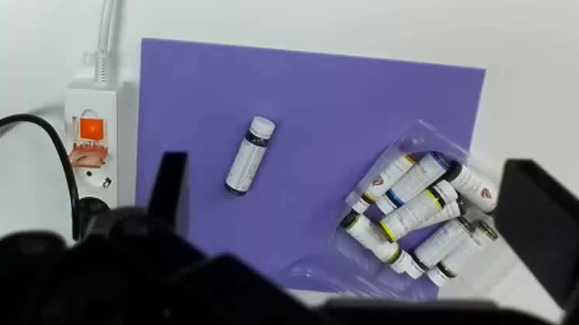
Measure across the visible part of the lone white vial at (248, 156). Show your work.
Real span ≈ 8.0 cm
Edges: (233, 192), (266, 118)
Span in the image = sqrt((266 - 233)^2 + (192 - 118)^2) = 81 px
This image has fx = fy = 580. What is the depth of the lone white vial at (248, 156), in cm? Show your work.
Depth = focal length * real span / span in the image = 580 * 8.0 / 81 = 57.3 cm
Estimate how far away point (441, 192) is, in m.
0.542
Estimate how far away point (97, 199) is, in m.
0.545
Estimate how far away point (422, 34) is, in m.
0.532
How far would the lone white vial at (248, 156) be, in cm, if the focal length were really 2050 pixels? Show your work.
Depth = focal length * real span / span in the image = 2050 * 8.0 / 81 = 202.5 cm
